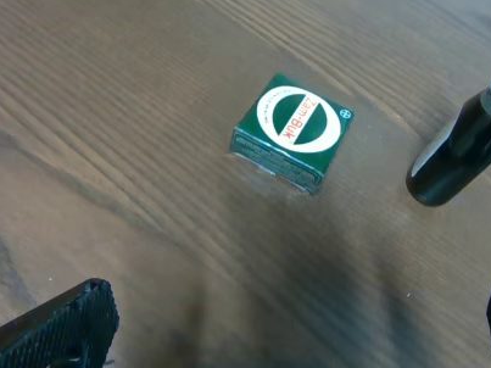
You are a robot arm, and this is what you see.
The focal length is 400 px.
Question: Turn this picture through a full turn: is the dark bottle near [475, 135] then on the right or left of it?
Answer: Right

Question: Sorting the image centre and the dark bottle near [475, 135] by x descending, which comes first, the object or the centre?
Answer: The object

